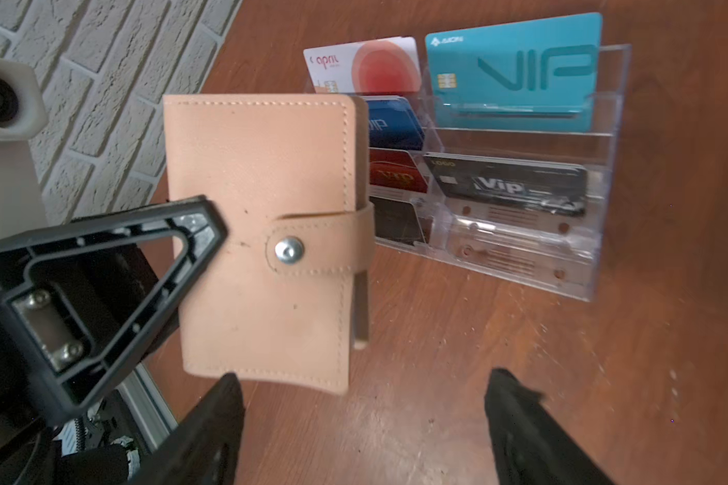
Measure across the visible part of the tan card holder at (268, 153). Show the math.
Physical size ≈ 10.2 cm
Edge pixels: (264, 94), (280, 382)
Apparent size = √((280 − 264)² + (382 − 94)²) = 288 px
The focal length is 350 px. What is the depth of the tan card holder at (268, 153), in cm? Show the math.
Depth = focal length × physical size / apparent size = 350 × 10.2 / 288 = 12.4 cm
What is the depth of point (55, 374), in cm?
12.4
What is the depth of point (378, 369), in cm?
27.7
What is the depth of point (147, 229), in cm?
13.3
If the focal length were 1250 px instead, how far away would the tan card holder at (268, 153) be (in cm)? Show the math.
Depth = focal length × physical size / apparent size = 1250 × 10.2 / 288 = 44.3 cm
